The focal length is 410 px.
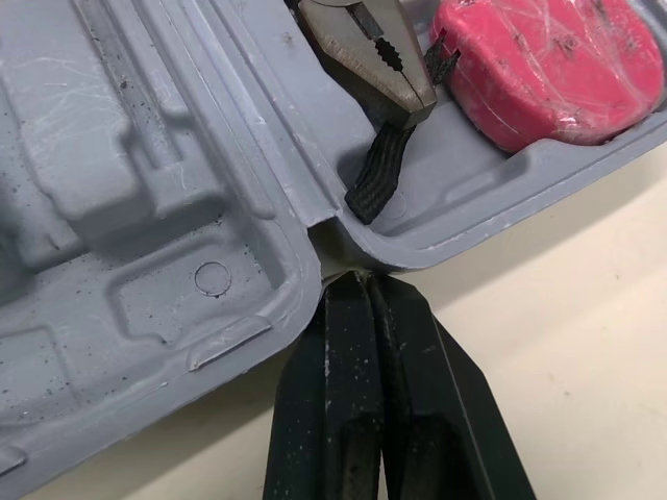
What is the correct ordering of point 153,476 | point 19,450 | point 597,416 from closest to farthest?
point 19,450, point 153,476, point 597,416

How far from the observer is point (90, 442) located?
0.062 metres

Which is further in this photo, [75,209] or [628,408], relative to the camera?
[628,408]

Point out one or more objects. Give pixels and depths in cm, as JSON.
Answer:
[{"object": "red tape measure", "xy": [547, 68], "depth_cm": 10.2}]

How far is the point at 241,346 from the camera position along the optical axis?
0.069m

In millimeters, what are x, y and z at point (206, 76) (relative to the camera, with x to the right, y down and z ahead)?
(-27, -38, 86)

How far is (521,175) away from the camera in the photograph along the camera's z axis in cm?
9.6

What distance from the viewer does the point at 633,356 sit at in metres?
0.108

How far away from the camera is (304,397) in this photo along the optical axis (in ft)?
0.209

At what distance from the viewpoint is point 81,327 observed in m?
0.079

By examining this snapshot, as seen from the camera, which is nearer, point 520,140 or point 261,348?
point 261,348

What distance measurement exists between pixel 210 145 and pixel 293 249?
30mm

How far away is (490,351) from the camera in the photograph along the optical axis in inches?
3.98

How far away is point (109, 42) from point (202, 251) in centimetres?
5.2

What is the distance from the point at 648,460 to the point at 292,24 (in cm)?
14.0

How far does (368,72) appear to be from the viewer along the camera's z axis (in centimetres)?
9.7

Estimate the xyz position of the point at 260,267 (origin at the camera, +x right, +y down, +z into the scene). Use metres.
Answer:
(-0.015, 0.003, 0.084)

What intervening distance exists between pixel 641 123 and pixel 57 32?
0.473 feet
